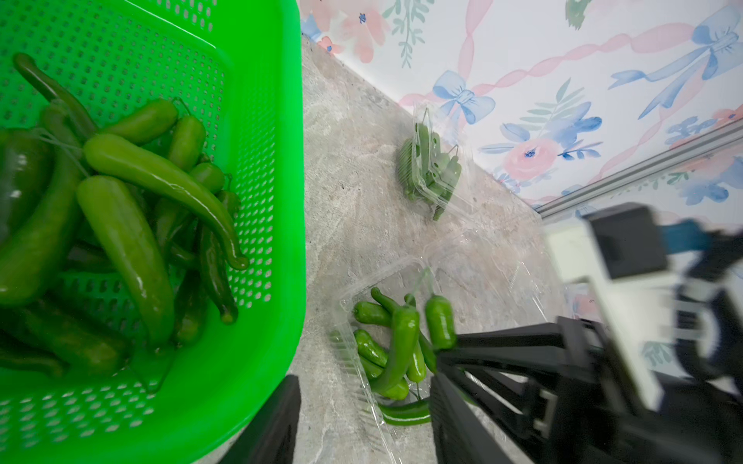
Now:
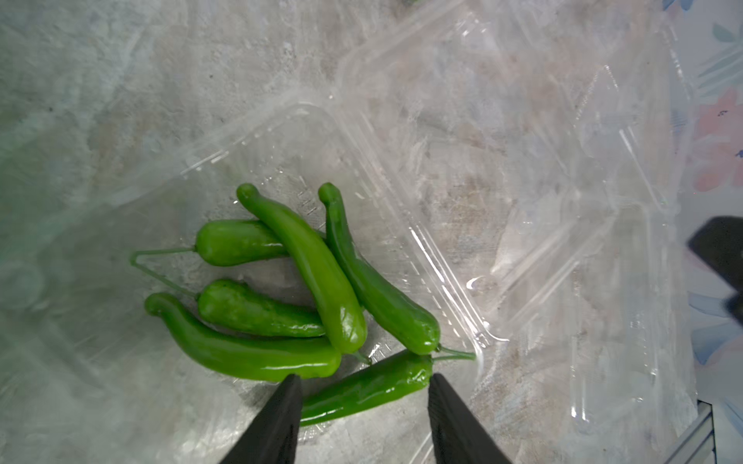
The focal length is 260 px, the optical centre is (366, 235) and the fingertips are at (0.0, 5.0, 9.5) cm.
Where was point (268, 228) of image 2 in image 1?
[390, 322]
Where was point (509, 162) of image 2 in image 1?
[478, 303]
